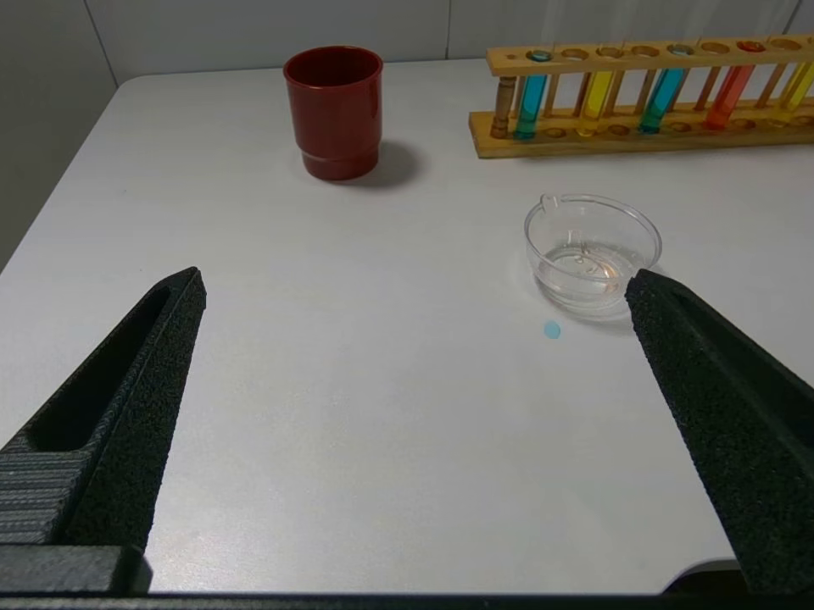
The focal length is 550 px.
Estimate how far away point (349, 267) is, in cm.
40.9
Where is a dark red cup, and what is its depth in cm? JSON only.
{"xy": [345, 102], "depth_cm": 42.9}
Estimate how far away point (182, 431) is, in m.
0.319
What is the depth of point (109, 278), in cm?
40.9
